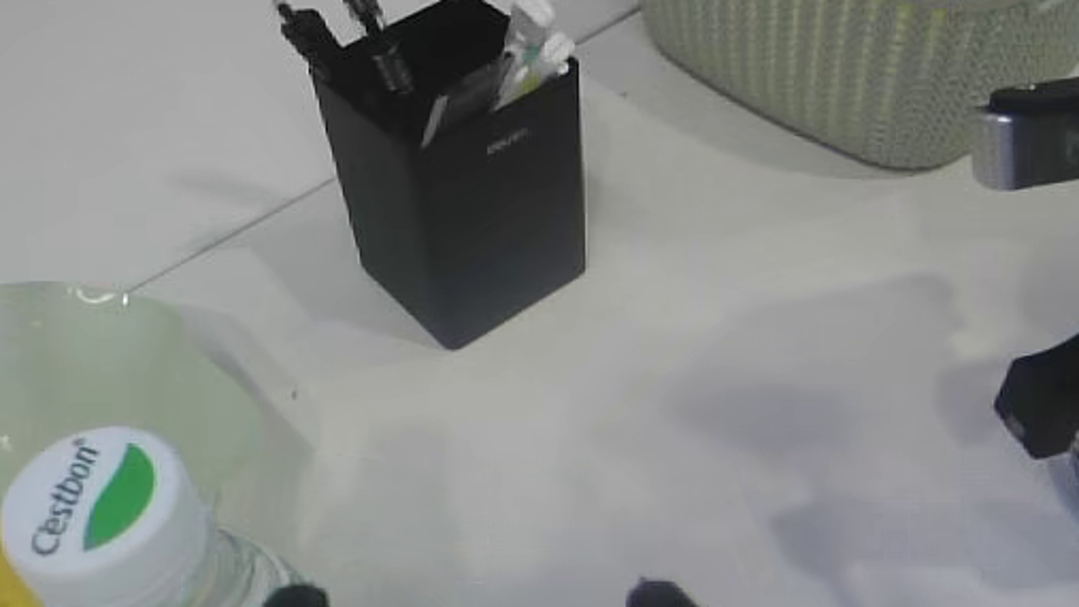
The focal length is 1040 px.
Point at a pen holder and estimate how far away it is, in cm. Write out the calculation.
Position in the image: (469, 224)
Opposite edges: (427, 8), (509, 315)
Size in pixels = √((509 − 427)² + (315 − 8)²) = 318 px
Real size ≈ 12.6 cm
Distance from the camera = focal length × real size ÷ size in pixels = 1040 × 12.6 ÷ 318 = 41.2 cm
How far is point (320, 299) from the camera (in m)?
0.466
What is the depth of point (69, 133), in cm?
58.0
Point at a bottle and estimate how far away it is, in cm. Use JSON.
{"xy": [109, 533], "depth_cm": 17.4}
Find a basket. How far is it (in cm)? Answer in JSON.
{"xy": [875, 67], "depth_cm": 42.7}
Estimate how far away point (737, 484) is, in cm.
37.5
